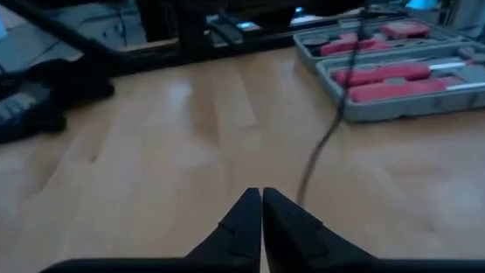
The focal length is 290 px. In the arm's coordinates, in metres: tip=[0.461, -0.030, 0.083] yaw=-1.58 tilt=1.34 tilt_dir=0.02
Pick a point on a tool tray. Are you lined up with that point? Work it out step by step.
Tool tray: at (469, 98)
Spot straight below the gripper: below the image
Gap right in the image ~ 0.210 m
Gap up in the image ~ 0.173 m
Image right, in the arm's axes = (cos(yaw), sin(yaw)) = (cos(-1.58), sin(-1.58)) = (-0.009, -1.000)
Image up, in the arm's axes = (-sin(yaw), cos(yaw)) = (1.000, -0.009)
Move = gap right * image right + gap up * image up = 0.210 * (-0.009, -1.000) + 0.173 * (1.000, -0.009) = (0.171, -0.212) m
Target = tip + move = (0.461, -0.030) + (0.171, -0.212) = (0.632, -0.242) m
Distance to move = sqrt(0.171**2 + (-0.212)**2) = 0.272 m
Lined up (within 0.02 m)? 0.272 >= 0.02, so no
